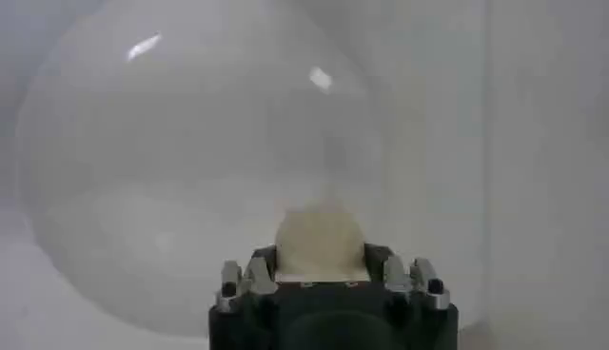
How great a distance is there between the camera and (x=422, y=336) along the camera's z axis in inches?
4.34

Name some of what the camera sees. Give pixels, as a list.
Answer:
- plate [143, 191]
